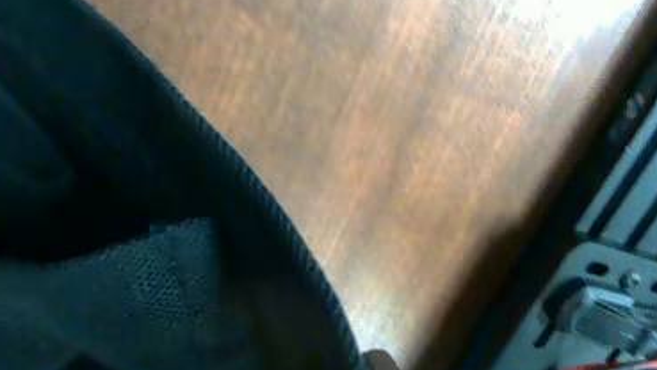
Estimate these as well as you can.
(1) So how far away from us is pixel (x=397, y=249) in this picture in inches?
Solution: approximately 9.5 inches
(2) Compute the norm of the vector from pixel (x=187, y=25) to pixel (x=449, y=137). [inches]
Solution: approximately 4.0 inches
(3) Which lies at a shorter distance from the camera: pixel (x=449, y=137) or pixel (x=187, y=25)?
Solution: pixel (x=187, y=25)
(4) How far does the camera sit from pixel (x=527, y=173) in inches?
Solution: approximately 9.2 inches
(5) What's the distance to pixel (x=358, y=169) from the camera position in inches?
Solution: approximately 8.6 inches
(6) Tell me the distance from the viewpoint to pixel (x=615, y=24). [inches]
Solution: approximately 8.1 inches
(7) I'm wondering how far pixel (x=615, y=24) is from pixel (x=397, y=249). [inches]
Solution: approximately 4.7 inches
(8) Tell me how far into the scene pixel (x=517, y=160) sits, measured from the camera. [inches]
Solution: approximately 9.0 inches
